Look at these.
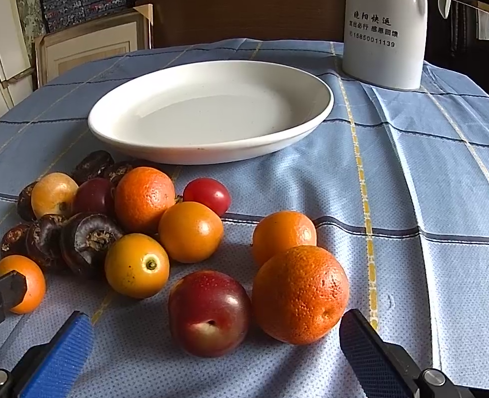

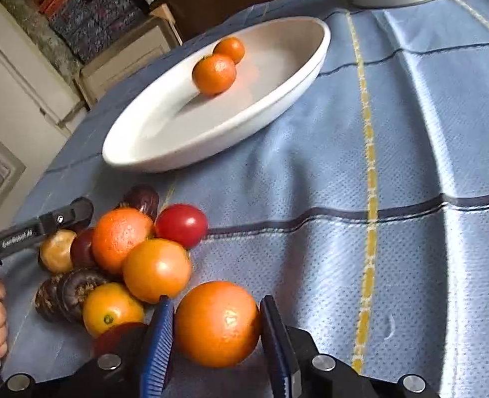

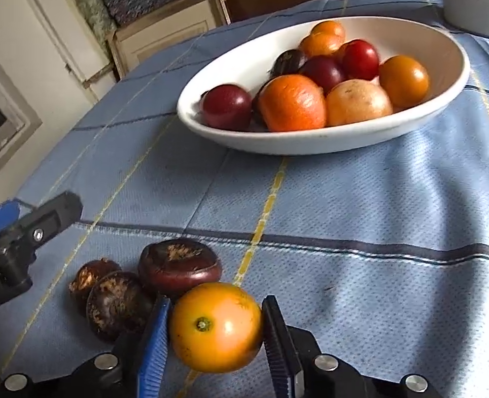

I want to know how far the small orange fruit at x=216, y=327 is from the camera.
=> around 3.7 inches
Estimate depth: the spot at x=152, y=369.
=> around 2.9 inches
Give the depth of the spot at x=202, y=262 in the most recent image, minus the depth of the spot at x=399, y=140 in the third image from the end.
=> -6.0 inches
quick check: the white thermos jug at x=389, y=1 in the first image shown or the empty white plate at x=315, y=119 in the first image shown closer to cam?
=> the empty white plate
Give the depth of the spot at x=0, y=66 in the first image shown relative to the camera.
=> around 40.3 inches
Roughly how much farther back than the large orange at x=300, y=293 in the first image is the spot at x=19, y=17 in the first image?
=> around 35.9 inches
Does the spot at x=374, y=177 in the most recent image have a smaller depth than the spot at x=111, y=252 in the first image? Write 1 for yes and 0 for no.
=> 0
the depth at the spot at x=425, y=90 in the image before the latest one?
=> around 7.1 inches
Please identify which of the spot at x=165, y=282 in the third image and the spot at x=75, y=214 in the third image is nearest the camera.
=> the spot at x=165, y=282 in the third image
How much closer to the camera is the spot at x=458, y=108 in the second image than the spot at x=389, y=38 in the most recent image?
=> 4.4 inches
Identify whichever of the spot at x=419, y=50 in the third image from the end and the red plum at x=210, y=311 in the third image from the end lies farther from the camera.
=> the spot at x=419, y=50 in the third image from the end
